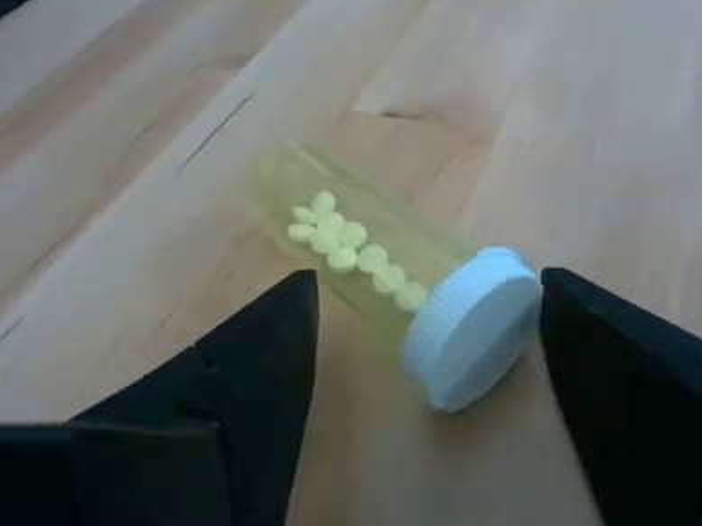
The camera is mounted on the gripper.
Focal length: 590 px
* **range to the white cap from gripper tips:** 11 mm
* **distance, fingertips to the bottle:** 10 mm
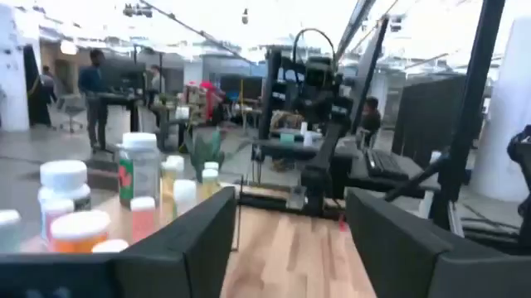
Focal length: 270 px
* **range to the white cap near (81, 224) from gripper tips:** 274 mm
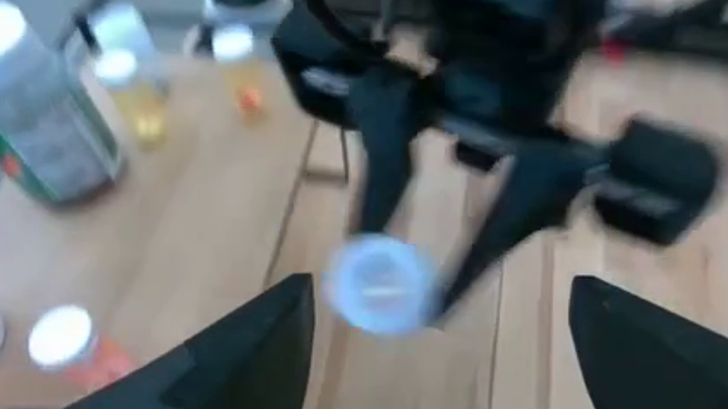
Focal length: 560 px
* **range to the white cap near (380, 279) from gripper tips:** 73 mm
